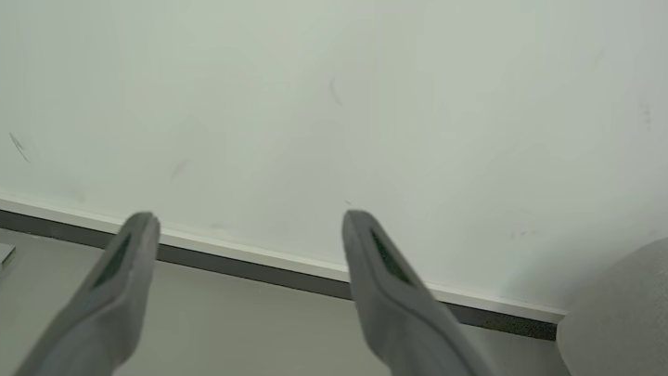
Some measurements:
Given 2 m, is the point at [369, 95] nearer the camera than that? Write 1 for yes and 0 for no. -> 1
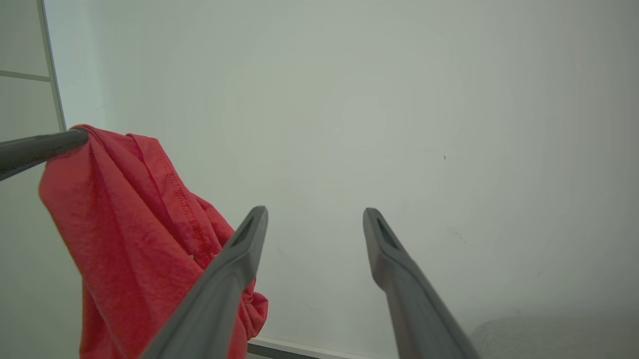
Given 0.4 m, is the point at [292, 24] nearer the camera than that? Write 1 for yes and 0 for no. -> 0
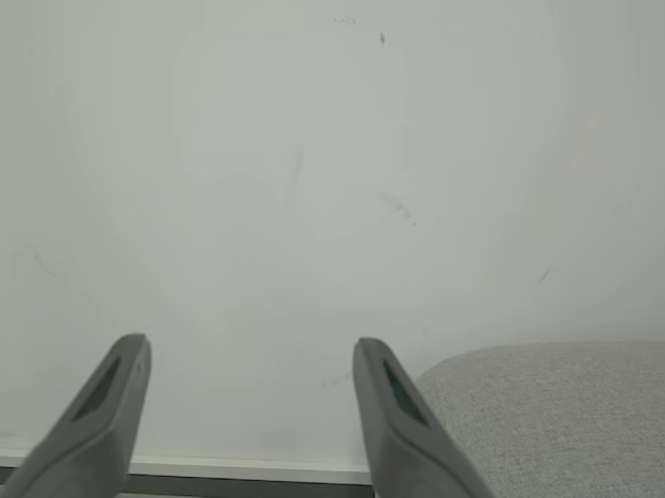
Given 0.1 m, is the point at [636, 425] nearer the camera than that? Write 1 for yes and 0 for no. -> 0
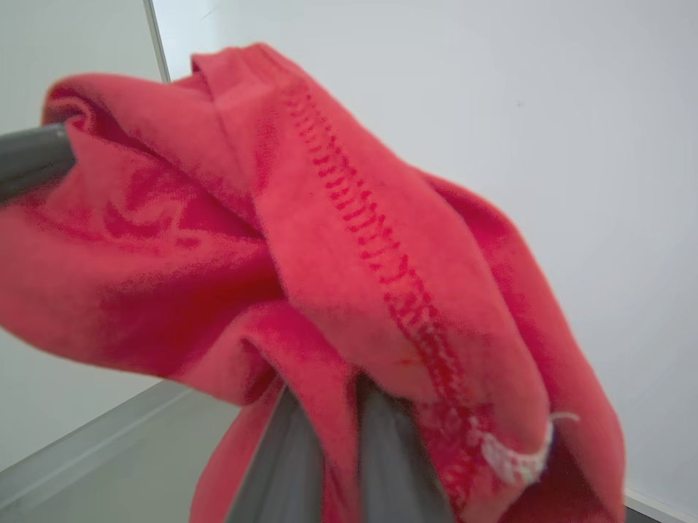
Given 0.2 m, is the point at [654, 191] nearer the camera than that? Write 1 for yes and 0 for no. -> 0
